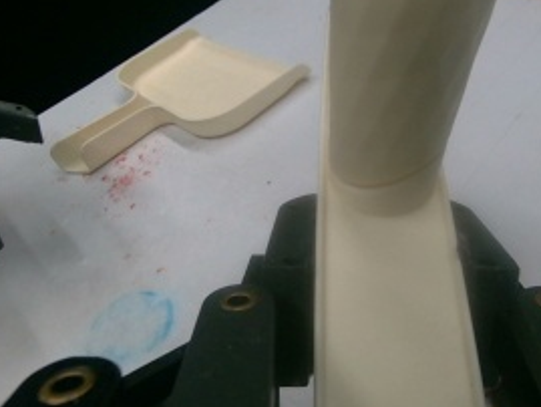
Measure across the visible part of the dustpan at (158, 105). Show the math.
True span ≈ 18.5 cm
Endpoints: (53, 158), (256, 57)
Span in the image = √((256 - 53)² + (158 - 57)²) = 227 px
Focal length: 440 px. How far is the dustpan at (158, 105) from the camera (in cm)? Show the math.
Distance = focal length × true span / span in the image = 440 × 18.5 / 227 = 35.9 cm
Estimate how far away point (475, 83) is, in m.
0.30
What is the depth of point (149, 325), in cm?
22.6
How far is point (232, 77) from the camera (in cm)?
38.0
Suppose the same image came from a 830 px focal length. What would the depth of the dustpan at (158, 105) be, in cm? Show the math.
Distance = focal length × true span / span in the image = 830 × 18.5 / 227 = 67.6 cm
